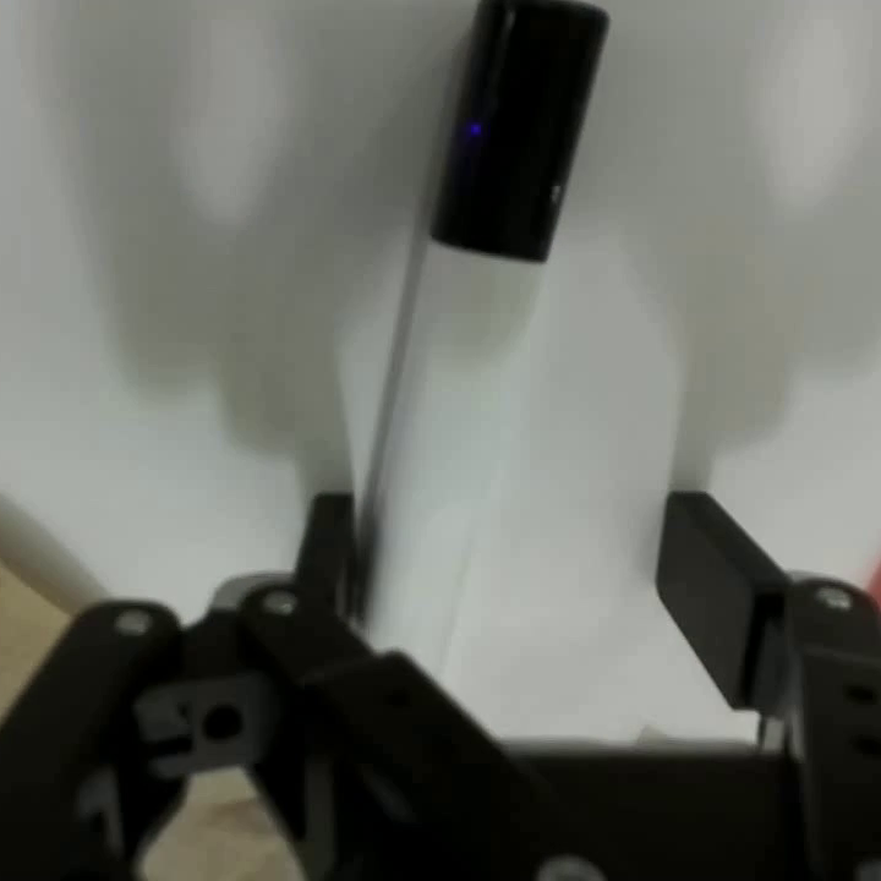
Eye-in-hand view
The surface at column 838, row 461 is 0.0 cm above the work surface.
